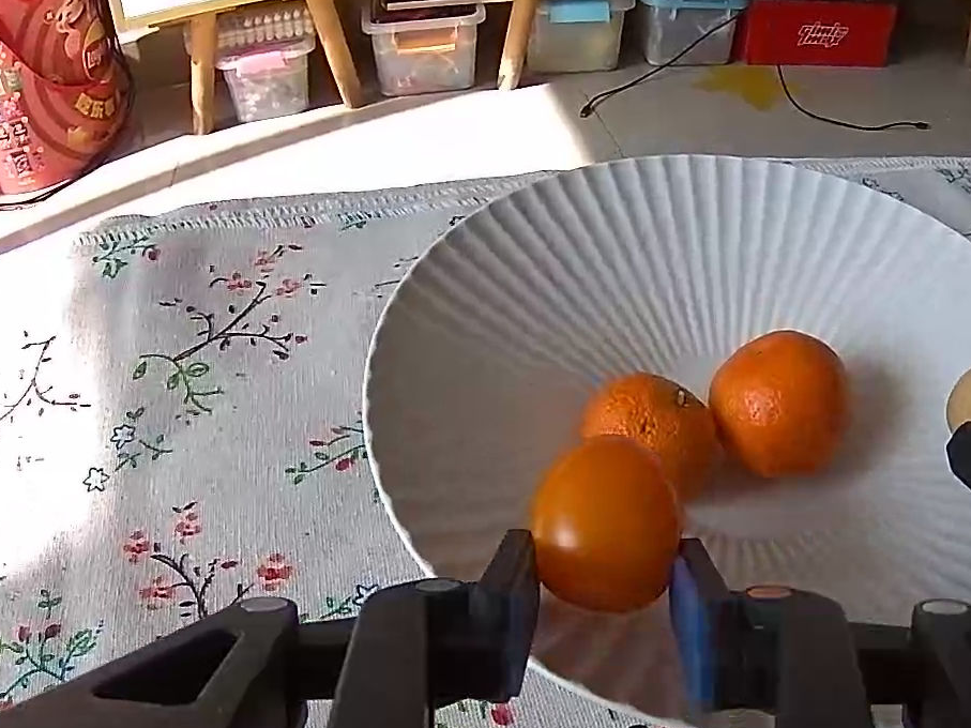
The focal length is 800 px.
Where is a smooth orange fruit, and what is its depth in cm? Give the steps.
Location: (606, 525)
Endpoints: (588, 610), (621, 436)
Size in the image = √((621 − 588)² + (610 − 436)²) = 177 px
True size ≈ 3.4 cm
Distance from the camera = focal length × true size ÷ size in the image = 800 × 3.4 ÷ 177 = 15.4 cm
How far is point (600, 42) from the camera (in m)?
1.113
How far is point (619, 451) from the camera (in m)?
0.152
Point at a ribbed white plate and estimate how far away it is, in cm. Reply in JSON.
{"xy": [734, 239], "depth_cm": 27.4}
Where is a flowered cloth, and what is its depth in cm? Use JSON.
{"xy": [92, 410], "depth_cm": 22.8}
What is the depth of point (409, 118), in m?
1.036
